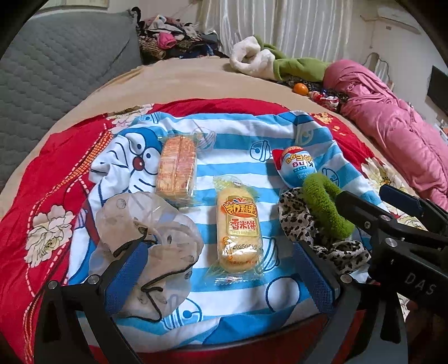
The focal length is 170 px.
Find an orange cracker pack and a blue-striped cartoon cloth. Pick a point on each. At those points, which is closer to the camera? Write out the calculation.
Orange cracker pack: pixel (177, 171), depth ≈ 17.0 cm
Blue-striped cartoon cloth: pixel (238, 140), depth ≈ 22.5 cm
Depths: 17.0 < 22.5
Answer: orange cracker pack
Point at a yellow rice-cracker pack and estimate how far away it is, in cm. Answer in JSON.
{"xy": [239, 227], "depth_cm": 14.1}
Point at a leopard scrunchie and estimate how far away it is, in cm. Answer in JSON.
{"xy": [294, 218], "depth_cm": 14.3}
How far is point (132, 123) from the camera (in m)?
0.220
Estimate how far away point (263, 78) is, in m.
0.661
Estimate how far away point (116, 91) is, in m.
0.474
